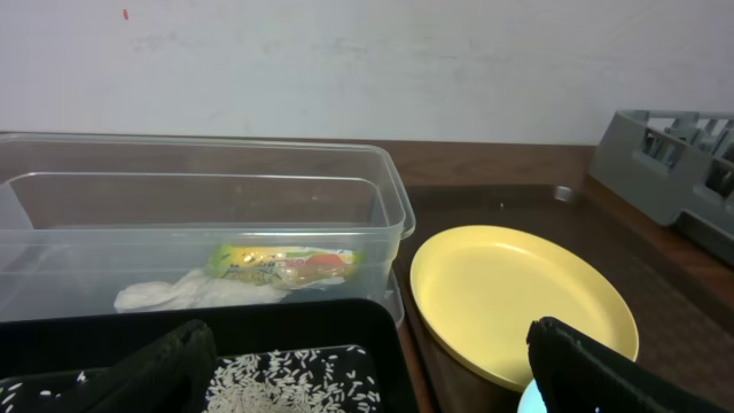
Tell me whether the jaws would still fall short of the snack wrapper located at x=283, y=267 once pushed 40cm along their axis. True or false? false
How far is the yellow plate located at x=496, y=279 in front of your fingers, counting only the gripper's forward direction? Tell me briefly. Looks like 21.4cm.
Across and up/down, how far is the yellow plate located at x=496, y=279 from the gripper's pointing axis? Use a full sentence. It's 11.9cm to the right and 14.3cm down in the gripper's frame.
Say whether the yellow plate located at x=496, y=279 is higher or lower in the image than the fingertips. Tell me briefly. In the image, the yellow plate located at x=496, y=279 appears higher than the fingertips.
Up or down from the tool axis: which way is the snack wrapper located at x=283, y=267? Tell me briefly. Move down.
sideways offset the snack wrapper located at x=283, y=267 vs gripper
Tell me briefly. 6.9cm to the left, more or less.
